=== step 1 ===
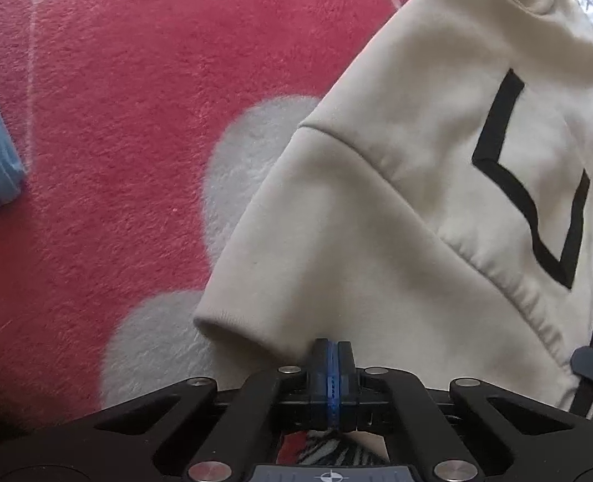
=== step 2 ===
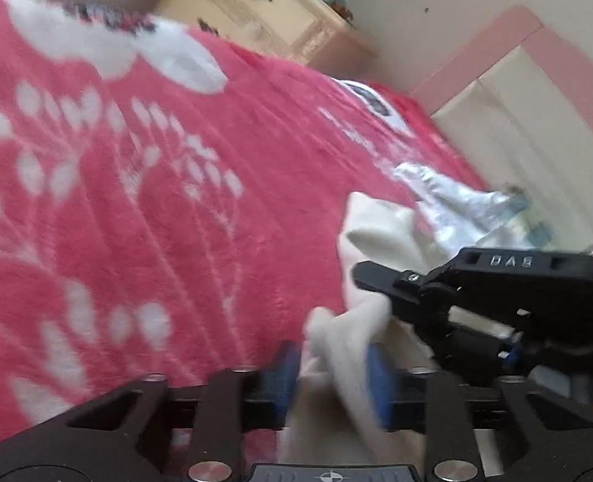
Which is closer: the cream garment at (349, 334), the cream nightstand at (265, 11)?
The cream garment.
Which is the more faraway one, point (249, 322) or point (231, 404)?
Point (249, 322).
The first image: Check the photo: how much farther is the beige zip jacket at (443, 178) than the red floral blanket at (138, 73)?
4.9 centimeters.
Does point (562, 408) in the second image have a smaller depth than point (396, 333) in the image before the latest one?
Yes.
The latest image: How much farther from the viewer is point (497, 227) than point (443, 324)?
26.6 centimeters.
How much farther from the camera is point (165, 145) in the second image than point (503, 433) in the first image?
13.1 centimeters.
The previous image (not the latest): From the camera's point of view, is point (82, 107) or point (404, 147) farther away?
Point (404, 147).
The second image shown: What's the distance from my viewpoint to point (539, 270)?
16.3 centimeters.
